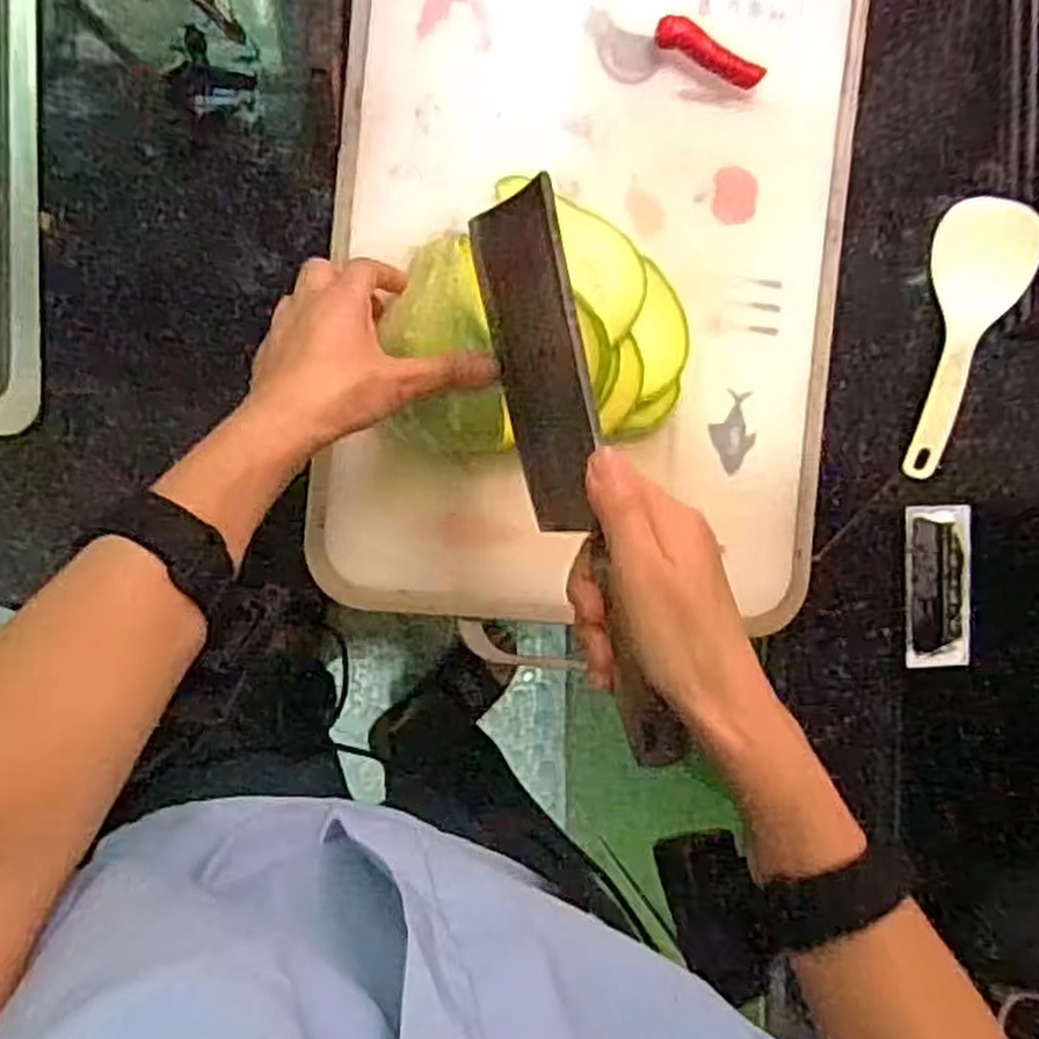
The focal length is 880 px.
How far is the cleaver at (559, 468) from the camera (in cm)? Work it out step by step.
Edges: (506, 196), (644, 765)
Actual size ≈ 28.5 cm
Size in pixels = √((644 - 506)² + (765 - 196)²) = 585 px
Depth = focal length · actual size / size in pixels = 880 · 28.5 / 585 = 42.9 cm
